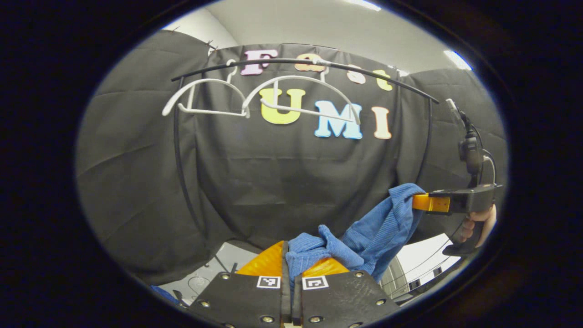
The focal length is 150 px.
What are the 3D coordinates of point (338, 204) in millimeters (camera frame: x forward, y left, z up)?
(1058, -374, -339)

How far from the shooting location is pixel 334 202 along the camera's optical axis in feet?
3.450

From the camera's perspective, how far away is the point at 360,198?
1092 millimetres

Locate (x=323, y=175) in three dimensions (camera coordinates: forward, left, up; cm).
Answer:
(100.0, -22.7, -7.3)

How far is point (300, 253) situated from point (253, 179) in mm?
936

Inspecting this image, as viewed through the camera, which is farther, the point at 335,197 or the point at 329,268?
the point at 335,197

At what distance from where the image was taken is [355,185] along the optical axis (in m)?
1.040

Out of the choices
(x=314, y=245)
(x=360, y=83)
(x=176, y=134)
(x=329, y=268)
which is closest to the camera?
(x=329, y=268)

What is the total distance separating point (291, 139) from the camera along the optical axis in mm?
960

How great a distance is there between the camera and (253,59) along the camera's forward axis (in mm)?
279

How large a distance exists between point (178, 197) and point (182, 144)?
1.321 feet

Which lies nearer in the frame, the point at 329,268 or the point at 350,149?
the point at 329,268

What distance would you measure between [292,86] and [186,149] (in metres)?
0.918

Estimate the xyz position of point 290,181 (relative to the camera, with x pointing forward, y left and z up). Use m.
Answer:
(1.014, 0.000, -0.120)

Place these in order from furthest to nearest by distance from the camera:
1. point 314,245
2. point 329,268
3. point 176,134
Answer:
1. point 176,134
2. point 314,245
3. point 329,268

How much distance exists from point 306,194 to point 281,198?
0.593 ft

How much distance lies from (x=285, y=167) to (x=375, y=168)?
2.387ft

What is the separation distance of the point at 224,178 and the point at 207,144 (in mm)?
315

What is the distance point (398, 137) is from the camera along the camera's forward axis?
3.020 feet

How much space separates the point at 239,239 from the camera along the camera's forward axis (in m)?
1.100

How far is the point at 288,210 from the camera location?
1.034m

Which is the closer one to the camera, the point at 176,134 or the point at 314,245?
the point at 314,245

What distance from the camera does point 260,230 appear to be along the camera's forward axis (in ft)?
3.428
